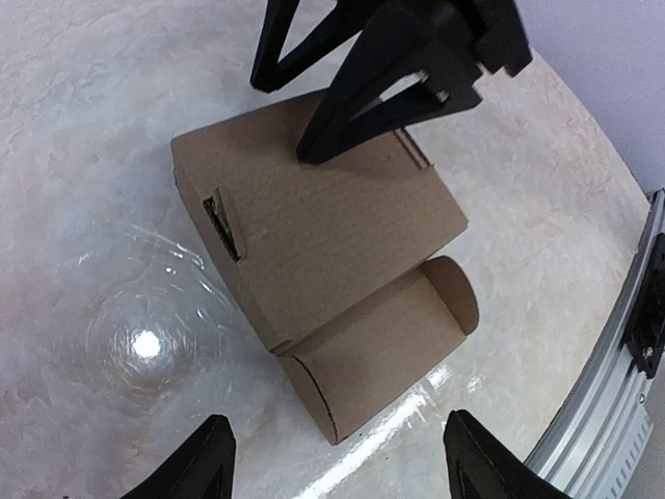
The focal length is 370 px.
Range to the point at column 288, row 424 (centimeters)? Close to 18.0 centimeters.
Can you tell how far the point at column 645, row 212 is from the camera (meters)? Roughly 0.357 meters.
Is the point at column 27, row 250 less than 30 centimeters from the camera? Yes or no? yes
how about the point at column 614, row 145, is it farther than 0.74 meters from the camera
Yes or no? no
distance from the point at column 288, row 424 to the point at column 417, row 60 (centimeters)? About 17.8 centimeters apart.
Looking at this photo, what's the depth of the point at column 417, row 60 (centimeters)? It's 10.8 centimeters away.
